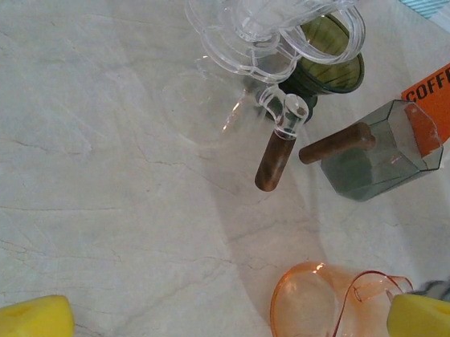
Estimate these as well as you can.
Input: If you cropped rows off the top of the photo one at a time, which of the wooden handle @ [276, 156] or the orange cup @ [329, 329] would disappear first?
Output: The wooden handle.
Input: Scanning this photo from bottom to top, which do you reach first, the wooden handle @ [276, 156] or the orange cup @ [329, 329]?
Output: The orange cup.
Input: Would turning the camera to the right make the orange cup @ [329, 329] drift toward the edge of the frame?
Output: No.
